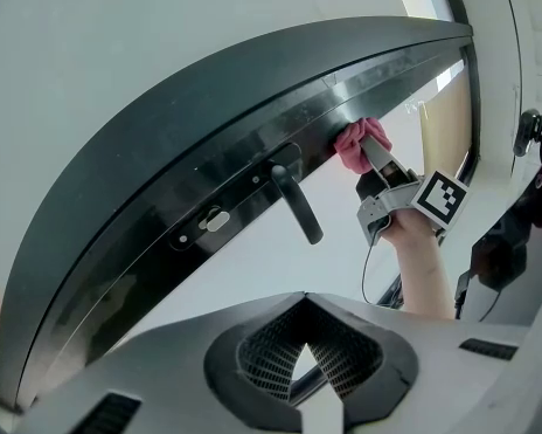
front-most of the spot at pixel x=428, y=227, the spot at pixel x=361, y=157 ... The spot at pixel x=428, y=227
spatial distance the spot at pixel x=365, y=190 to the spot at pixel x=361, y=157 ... 6.0 cm
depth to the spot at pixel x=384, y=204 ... 23.2 cm
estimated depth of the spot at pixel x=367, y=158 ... 25.9 cm
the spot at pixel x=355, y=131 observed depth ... 24.7 cm
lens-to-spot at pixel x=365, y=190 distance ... 28.3 cm
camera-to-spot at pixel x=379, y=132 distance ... 25.2 cm
